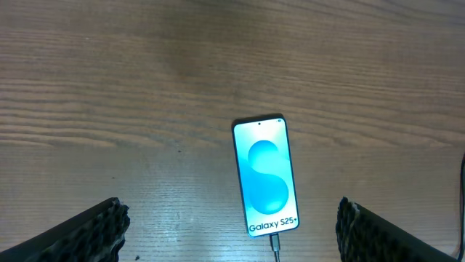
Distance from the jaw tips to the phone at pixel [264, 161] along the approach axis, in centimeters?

19.8 centimeters

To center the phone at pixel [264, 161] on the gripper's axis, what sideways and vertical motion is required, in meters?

right: 0.040 meters, down: 0.104 meters

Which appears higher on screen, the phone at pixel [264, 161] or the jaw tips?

the phone at pixel [264, 161]

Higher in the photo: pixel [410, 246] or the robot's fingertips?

the robot's fingertips

